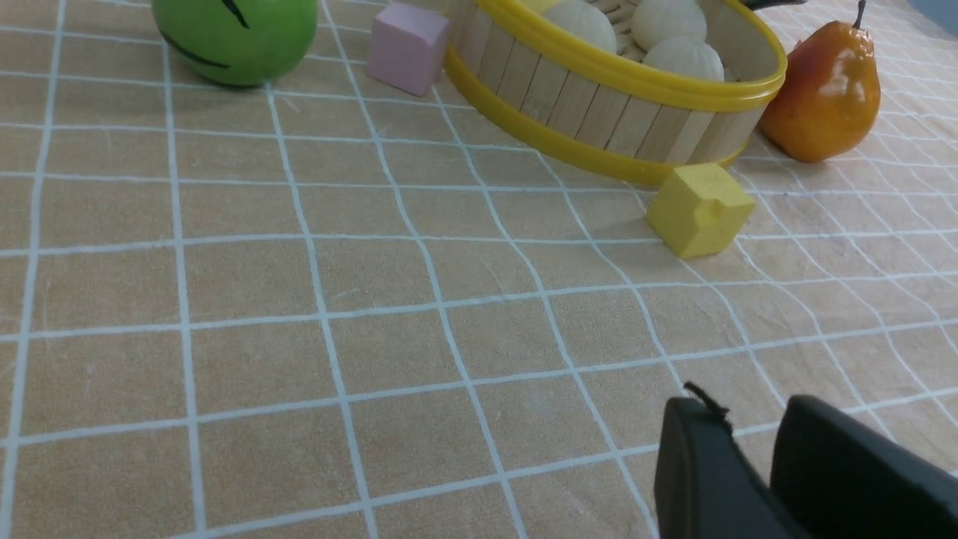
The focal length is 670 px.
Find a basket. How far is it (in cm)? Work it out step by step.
Position in the image: (630, 120)
Endpoints: (460, 92), (776, 92)
Size in pixels = 776 - 460 = 316 px
Actual size ≈ 18.1 cm
Depth = focal length * actual size / size in pixels = 670 * 18.1 / 316 = 38.4 cm
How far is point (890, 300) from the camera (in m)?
0.381
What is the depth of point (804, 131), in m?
0.446
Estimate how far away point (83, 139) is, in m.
0.284
